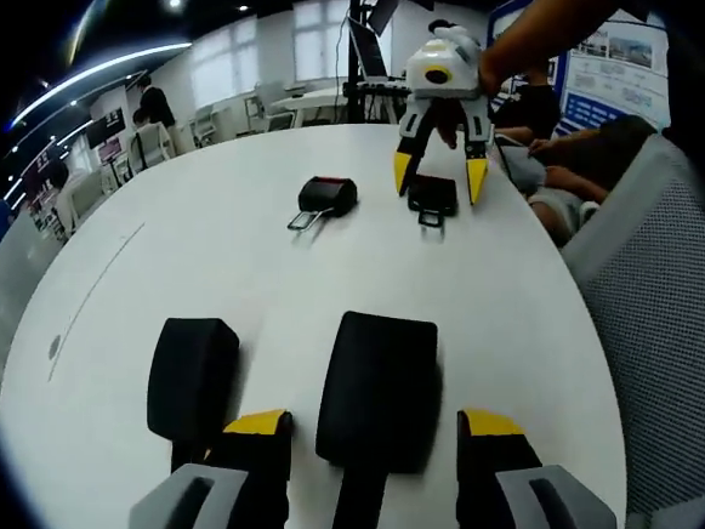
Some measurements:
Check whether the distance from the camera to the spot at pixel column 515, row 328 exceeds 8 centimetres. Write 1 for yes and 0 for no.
1
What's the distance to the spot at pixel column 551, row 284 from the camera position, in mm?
approx. 164 millimetres
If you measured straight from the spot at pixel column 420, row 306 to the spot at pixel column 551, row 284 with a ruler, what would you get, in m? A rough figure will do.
approx. 0.12 metres
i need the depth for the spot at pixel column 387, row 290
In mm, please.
approx. 171 millimetres
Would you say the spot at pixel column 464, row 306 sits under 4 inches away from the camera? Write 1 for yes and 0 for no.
0
